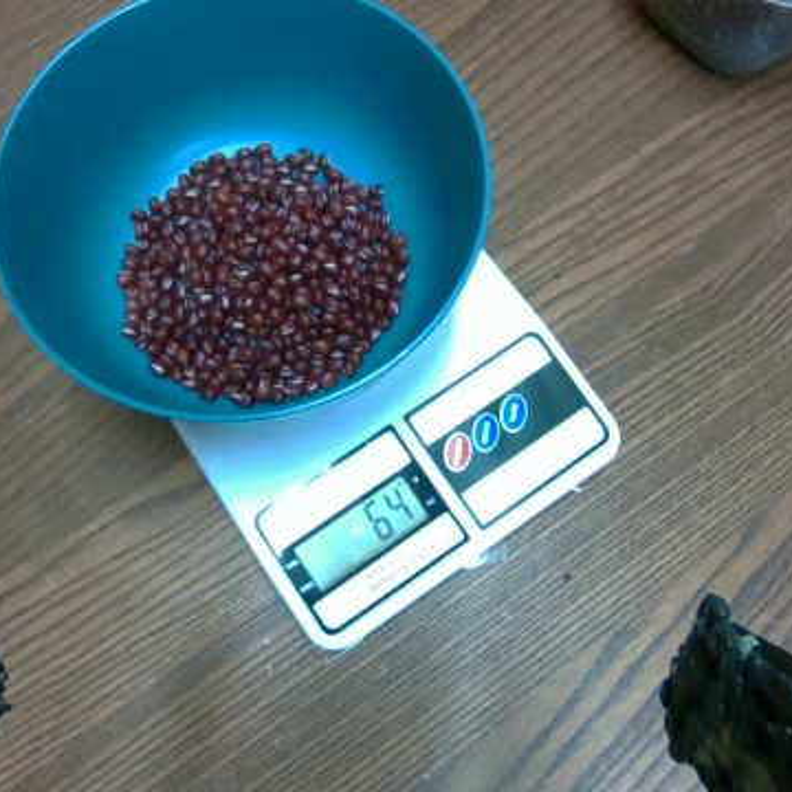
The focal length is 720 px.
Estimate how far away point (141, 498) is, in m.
0.309
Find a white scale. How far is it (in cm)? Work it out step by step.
Position in the image: (377, 485)
Endpoints: (250, 543), (558, 343)
Size in the image = √((558 - 250)² + (543 - 343)²) = 367 px
True size ≈ 15.3 cm
Distance = focal length × true size / size in the image = 720 × 15.3 / 367 = 30.0 cm
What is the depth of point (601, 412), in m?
0.298
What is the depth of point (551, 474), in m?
0.293
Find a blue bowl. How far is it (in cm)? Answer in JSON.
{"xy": [196, 78], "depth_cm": 28.7}
